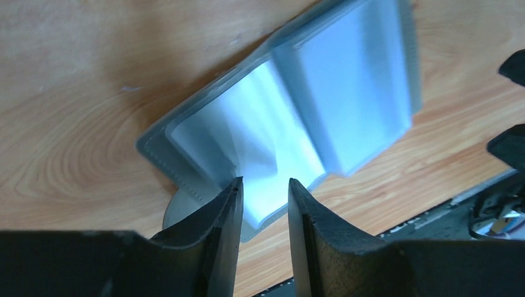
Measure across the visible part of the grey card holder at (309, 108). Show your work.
Real size ≈ 18.1 cm
Opposite edges: (166, 211), (414, 28)
Size in pixels = √((414 - 166)² + (211 - 28)²) = 308 px
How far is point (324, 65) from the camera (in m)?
0.127
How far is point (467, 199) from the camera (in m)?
0.314
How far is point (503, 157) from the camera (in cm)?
10.1
